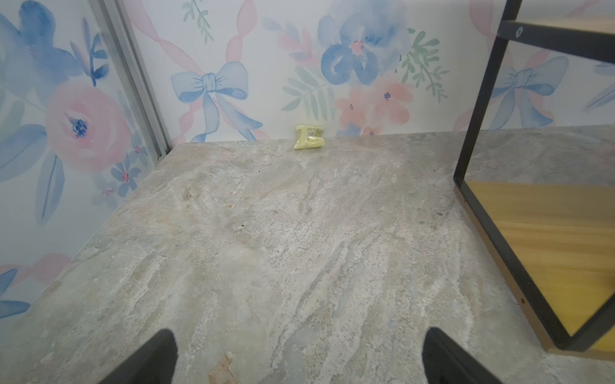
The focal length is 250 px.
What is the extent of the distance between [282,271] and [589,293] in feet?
0.83

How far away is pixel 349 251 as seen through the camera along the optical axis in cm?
26.8

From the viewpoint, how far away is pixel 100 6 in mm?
380

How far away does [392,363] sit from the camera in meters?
0.18

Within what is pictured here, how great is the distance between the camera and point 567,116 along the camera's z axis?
0.51 m

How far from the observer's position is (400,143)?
1.493 feet

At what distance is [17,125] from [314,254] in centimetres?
35.4

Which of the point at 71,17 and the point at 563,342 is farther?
the point at 71,17

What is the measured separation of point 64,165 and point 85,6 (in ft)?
0.74

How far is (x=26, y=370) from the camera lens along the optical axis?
0.610 ft

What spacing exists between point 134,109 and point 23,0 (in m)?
0.18

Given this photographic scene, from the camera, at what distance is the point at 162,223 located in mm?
312

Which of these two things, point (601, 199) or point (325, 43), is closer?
point (601, 199)

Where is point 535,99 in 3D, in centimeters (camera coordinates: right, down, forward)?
(42.8, -16.3, 49.4)

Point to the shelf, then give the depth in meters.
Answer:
(571, 237), 0.256 meters

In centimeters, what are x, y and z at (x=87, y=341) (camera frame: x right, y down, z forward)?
(-18.0, 11.4, 20.2)

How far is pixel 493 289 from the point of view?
0.746 ft

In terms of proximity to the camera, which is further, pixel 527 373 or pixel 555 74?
pixel 555 74
